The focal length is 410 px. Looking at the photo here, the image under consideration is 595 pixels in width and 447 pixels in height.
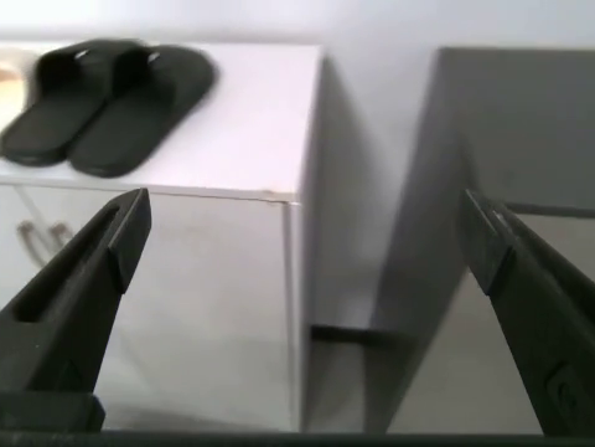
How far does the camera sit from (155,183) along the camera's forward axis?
0.348 metres

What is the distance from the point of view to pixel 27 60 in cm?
45.3

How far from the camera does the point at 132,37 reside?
524 millimetres

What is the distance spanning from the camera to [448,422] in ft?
2.089

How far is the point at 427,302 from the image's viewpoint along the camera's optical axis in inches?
18.93

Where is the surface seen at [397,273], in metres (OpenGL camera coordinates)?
(0.156, -0.079, -0.648)

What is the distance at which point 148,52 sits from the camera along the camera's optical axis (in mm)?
453

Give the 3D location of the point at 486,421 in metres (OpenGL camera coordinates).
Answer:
(0.281, -0.296, -0.618)

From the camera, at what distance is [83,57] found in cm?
45.5

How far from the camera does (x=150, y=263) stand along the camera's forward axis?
0.442 m
